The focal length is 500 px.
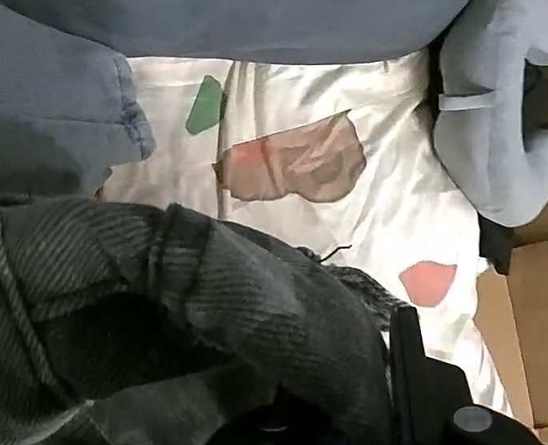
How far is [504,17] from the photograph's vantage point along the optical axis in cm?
39.4

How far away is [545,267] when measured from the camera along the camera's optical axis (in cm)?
64.0

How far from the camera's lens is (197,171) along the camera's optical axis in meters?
0.390

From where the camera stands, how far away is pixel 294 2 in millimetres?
329

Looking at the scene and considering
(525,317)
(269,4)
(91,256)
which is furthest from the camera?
(525,317)

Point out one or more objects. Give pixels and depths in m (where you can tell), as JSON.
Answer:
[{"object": "grey camouflage garment", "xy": [105, 309]}, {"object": "grey neck pillow", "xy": [499, 107], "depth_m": 0.405}]

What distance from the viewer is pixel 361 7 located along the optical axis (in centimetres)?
35.2

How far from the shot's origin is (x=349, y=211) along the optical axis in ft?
1.426

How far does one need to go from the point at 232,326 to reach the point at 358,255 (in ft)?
1.185

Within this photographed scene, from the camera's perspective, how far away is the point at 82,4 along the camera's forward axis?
268 millimetres

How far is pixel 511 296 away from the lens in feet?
2.249

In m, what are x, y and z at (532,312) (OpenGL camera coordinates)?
(0.379, -0.140, -0.662)

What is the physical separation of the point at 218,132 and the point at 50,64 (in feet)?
0.581

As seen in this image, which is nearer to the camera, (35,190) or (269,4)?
(35,190)

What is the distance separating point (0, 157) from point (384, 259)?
1.124ft

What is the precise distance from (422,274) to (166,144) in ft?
0.887

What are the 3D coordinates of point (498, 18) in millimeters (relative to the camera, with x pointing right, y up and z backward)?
(200, 188, -392)

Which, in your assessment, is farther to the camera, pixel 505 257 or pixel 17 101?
pixel 505 257
